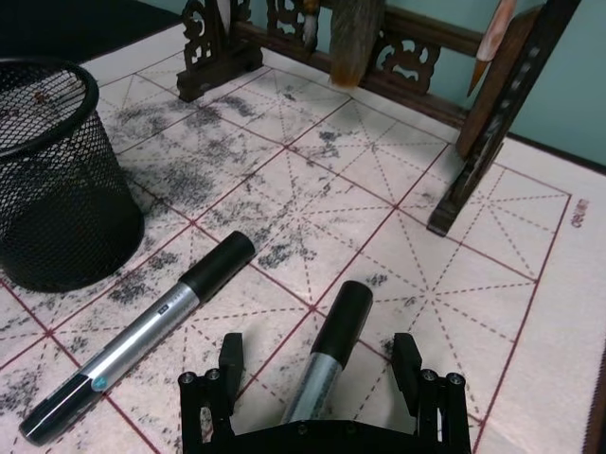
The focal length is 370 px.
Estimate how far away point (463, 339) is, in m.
0.201
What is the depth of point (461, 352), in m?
0.196
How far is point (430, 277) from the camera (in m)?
0.226
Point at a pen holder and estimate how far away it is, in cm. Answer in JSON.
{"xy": [57, 181], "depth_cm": 16.9}
